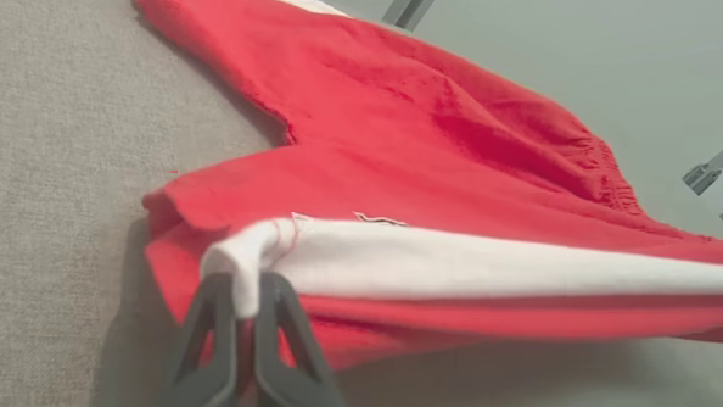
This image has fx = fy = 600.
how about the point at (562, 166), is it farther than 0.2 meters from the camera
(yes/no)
yes
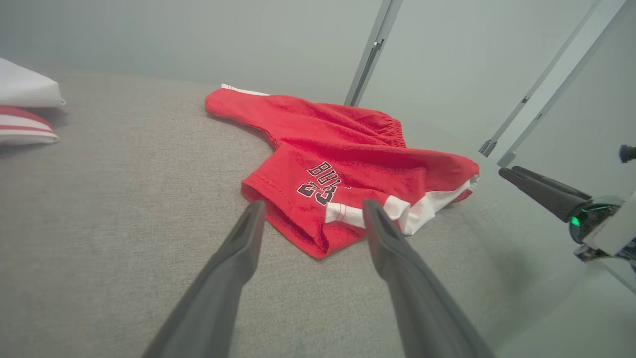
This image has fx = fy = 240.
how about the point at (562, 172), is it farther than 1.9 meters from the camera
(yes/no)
no
